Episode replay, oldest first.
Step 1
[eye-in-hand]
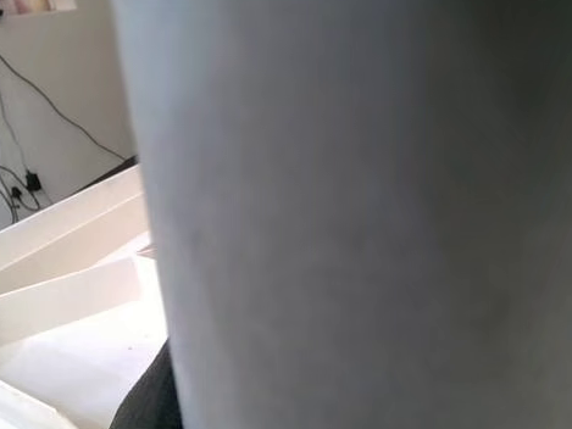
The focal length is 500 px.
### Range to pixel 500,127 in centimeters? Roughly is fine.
4 cm.

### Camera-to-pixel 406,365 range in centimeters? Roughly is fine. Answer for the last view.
5 cm.

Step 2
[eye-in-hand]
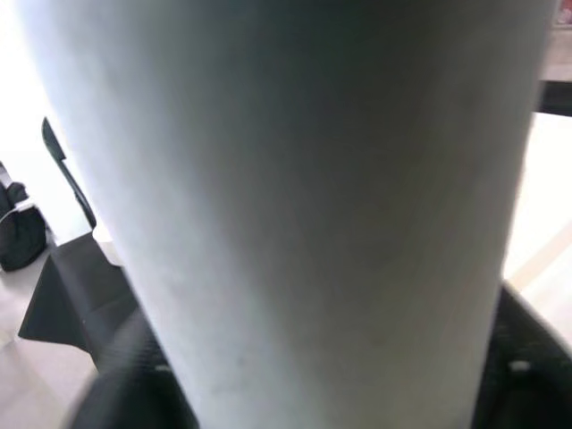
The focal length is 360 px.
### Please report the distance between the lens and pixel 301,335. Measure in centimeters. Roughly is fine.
6 cm.

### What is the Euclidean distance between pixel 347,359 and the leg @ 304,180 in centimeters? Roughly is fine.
3 cm.

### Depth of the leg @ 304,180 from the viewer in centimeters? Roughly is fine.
5 cm.

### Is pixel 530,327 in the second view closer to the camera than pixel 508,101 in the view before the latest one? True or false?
False.

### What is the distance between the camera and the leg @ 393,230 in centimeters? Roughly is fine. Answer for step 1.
5 cm.

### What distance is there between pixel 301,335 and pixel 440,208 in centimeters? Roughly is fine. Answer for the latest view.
3 cm.

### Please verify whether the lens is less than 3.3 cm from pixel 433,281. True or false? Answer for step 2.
False.

